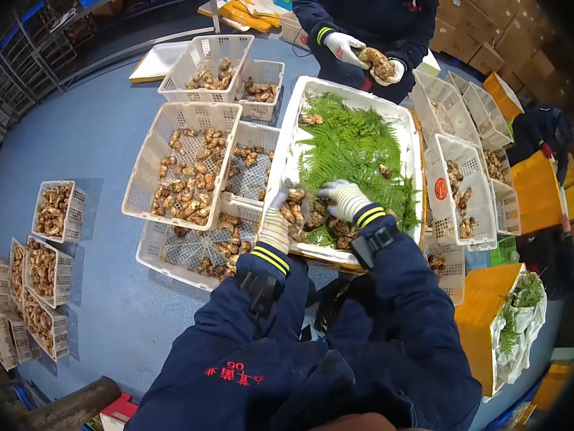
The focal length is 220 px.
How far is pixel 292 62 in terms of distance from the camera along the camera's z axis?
1318 mm

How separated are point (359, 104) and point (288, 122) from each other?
310 millimetres

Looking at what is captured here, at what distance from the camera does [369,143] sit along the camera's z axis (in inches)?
26.13

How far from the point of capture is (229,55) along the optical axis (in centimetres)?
99.3

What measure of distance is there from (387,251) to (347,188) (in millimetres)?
187

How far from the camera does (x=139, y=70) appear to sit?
1.098 meters

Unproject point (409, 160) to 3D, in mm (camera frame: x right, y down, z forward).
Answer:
(424, -188, 659)

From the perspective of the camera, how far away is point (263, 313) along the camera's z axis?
14.35 inches

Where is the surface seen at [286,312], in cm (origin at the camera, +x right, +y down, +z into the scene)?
(0.0, 21.1, 44.6)

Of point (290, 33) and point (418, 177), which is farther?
point (290, 33)

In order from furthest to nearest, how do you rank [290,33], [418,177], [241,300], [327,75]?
[290,33] → [327,75] → [418,177] → [241,300]

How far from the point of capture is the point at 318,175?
2.059 feet

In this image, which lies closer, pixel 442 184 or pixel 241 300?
pixel 241 300

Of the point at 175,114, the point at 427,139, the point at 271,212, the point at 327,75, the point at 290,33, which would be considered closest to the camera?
the point at 271,212

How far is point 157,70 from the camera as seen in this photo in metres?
1.093

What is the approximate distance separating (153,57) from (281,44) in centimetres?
102.9

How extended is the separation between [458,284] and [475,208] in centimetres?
40.0

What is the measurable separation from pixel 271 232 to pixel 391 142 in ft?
1.760

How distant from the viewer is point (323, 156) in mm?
641

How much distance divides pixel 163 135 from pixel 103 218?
2.060 feet

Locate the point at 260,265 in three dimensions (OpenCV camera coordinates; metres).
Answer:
(-0.047, 0.091, 0.394)

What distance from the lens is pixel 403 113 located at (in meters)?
0.679

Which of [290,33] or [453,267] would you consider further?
[290,33]
